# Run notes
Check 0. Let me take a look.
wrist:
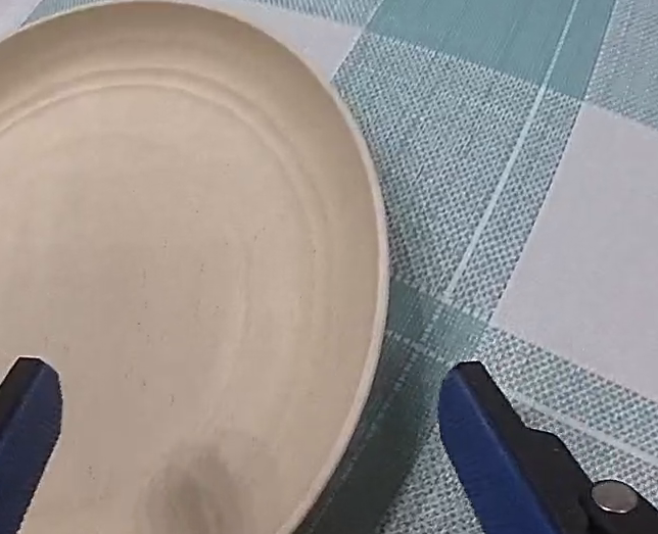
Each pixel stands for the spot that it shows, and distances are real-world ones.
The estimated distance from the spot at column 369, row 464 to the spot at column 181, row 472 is 4.5 cm.
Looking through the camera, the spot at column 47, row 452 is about 10.0 cm away.
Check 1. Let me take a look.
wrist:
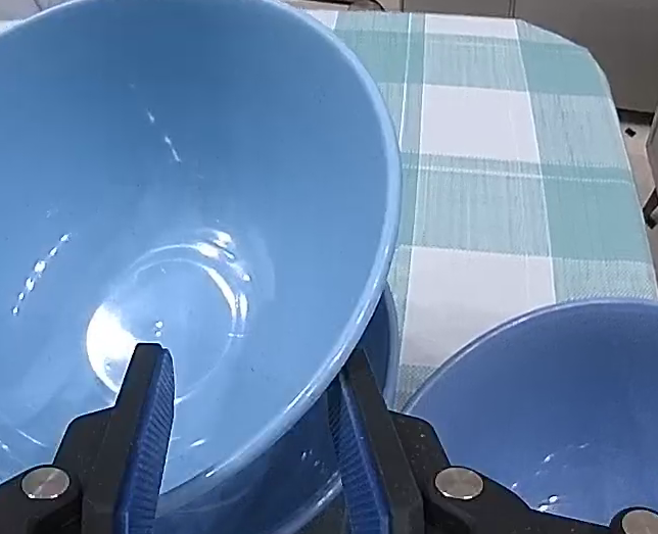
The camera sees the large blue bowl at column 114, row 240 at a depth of 21.5 cm.
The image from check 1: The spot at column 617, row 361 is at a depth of 20.5 cm.
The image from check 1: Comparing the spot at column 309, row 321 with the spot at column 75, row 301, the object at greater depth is the spot at column 75, row 301.
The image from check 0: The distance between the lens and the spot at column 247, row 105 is 17.5 cm.
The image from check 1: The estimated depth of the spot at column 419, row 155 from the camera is 38.1 cm.
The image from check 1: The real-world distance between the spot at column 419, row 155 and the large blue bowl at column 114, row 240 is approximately 22.1 cm.
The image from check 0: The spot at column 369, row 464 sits 14.3 cm from the camera.
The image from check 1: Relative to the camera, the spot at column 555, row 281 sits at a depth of 31.4 cm.
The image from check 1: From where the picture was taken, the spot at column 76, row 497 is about 7.4 cm away.
